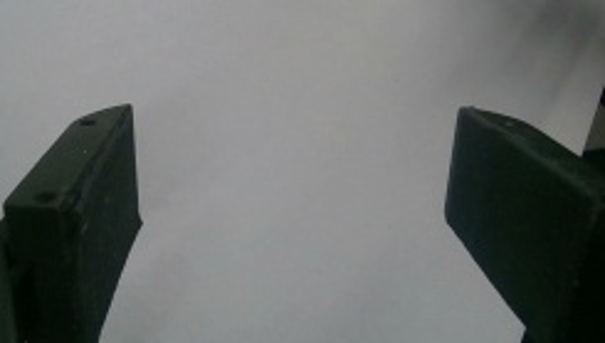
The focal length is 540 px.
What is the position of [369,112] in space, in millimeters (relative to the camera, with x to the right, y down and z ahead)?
(29, -27, 243)

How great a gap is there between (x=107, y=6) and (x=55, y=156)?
0.137 meters

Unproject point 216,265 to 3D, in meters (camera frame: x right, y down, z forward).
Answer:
(-0.029, 0.031, 0.176)

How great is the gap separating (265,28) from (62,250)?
0.181 m

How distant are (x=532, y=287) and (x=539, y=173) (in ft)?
0.057

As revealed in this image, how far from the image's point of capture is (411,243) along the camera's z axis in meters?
0.223

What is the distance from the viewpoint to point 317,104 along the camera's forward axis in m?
0.229

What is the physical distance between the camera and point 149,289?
16.1 cm

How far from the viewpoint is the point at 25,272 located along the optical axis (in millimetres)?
68

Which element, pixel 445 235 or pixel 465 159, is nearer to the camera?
pixel 465 159

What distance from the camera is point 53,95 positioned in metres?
0.171

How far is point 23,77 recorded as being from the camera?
0.550 feet

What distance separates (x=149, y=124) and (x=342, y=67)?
3.94 inches

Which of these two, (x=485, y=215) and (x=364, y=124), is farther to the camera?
(x=364, y=124)

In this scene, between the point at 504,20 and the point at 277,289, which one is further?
the point at 504,20

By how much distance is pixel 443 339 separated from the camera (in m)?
0.210

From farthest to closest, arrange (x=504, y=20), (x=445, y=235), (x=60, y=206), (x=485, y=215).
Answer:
1. (x=504, y=20)
2. (x=445, y=235)
3. (x=485, y=215)
4. (x=60, y=206)

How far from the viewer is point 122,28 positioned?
196 mm

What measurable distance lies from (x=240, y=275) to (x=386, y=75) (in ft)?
0.422

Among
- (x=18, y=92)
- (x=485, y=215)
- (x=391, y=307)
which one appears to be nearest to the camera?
(x=485, y=215)

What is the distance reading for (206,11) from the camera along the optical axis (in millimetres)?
221

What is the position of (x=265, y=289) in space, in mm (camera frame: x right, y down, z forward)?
(-13, 39, 181)

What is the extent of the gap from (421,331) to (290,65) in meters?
0.118
